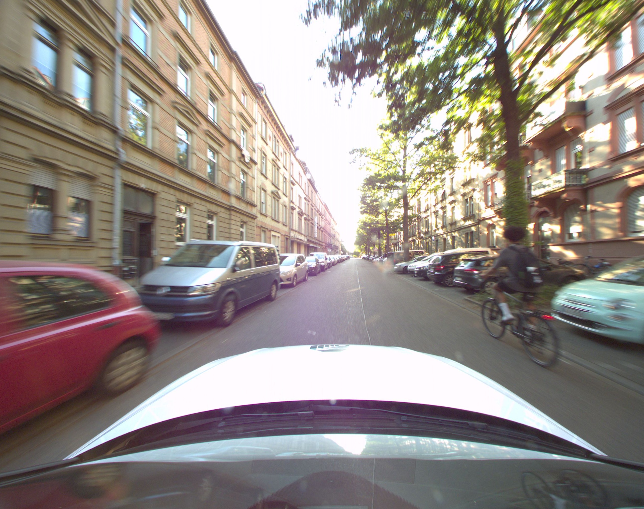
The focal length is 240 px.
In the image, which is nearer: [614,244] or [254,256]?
[254,256]

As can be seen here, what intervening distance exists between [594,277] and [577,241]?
11.0m

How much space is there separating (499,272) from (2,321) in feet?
20.0

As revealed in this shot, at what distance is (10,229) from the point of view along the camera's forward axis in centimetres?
571

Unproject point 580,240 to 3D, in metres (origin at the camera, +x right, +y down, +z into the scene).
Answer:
(13.12, -0.62, 12.44)

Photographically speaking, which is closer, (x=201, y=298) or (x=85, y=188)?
(x=201, y=298)

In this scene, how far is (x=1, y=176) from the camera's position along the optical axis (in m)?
5.60

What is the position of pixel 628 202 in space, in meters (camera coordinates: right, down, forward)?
(13.00, -2.12, 10.36)

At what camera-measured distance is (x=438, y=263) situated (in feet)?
38.0

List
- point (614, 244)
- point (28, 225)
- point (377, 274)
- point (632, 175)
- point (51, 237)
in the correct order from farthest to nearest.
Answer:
point (377, 274) → point (614, 244) → point (632, 175) → point (51, 237) → point (28, 225)

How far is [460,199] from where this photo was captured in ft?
87.7

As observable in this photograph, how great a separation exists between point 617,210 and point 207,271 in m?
16.5

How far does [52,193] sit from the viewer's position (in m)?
8.14

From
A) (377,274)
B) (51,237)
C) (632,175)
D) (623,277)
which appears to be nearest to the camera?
(623,277)

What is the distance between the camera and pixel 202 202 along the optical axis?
13.2 metres

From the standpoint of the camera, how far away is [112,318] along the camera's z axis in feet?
8.63

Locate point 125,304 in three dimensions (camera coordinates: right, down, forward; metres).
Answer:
(-2.40, 0.61, 2.87)

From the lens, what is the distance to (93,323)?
2.46 m

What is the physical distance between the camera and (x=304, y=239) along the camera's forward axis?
39.8 m

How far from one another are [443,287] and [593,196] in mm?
8763

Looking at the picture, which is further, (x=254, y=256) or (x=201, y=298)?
(x=254, y=256)

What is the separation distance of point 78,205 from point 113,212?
977 millimetres

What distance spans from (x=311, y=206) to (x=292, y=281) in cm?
3596
